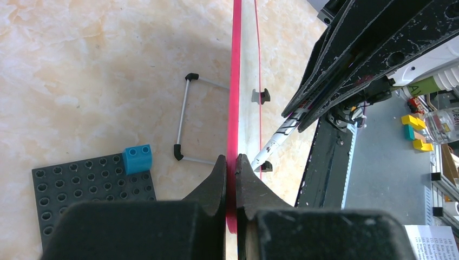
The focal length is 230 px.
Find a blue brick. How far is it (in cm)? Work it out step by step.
Position in the image: (137, 158)
Edge pixels: (123, 162), (151, 156)
Span in pixels = √((151 − 123)² + (162 − 156)²) = 29 px
True span ≈ 3.5 cm
Distance = focal length × true span / span in pixels = 230 × 3.5 / 29 = 27.8 cm
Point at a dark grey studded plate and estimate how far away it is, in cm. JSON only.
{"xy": [91, 180], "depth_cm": 28.7}
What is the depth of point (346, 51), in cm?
15.0
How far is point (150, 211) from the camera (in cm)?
3.4
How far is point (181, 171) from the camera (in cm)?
36.2
